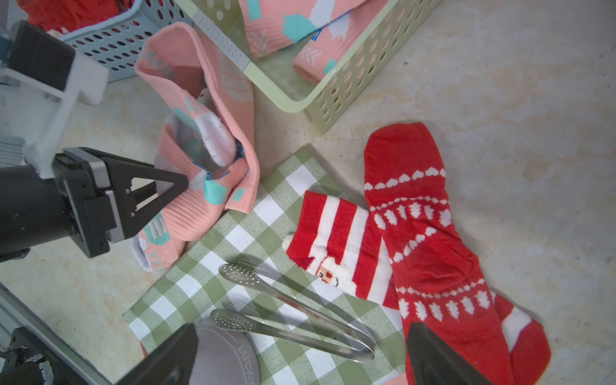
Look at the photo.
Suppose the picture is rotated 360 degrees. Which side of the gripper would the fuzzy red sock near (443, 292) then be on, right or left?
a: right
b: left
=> a
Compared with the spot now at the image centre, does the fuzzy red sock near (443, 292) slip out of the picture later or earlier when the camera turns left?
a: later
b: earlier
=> b
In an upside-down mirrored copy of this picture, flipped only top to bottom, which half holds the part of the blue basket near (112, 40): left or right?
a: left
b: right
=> a
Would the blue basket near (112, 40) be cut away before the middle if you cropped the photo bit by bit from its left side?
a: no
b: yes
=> b
